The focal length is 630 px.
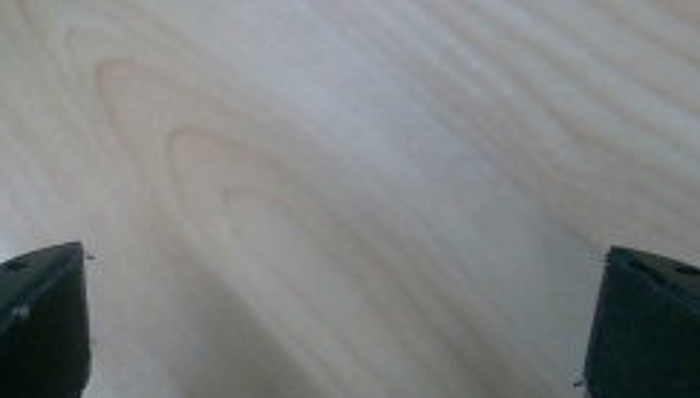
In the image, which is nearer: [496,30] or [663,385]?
[663,385]

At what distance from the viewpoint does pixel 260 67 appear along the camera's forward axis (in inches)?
6.08

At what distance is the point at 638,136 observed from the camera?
0.14 meters

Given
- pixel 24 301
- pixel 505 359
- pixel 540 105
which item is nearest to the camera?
pixel 24 301

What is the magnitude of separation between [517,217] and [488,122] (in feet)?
0.08

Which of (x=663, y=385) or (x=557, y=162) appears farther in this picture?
(x=557, y=162)

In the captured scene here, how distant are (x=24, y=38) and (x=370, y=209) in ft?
0.34

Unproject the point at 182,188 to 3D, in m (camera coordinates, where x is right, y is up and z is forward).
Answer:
(-0.039, 0.002, 0.142)

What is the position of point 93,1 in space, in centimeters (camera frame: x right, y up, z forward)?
(-6.9, 5.3, 16.5)

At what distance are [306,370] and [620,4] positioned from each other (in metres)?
0.11

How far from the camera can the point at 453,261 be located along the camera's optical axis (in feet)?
0.44

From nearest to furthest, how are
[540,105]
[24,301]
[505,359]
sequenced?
[24,301]
[505,359]
[540,105]

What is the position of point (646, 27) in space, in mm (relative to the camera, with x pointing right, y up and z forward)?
(67, 39, 155)

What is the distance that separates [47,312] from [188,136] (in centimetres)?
7.7

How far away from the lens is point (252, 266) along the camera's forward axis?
13.4 centimetres

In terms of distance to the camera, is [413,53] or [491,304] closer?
[491,304]

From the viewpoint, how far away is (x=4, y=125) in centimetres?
15.1

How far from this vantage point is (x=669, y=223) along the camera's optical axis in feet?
0.45

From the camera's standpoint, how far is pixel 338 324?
12.9cm

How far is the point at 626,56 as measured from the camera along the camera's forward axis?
0.498 feet

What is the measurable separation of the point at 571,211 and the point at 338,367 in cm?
5.9

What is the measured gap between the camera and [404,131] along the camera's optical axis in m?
0.15
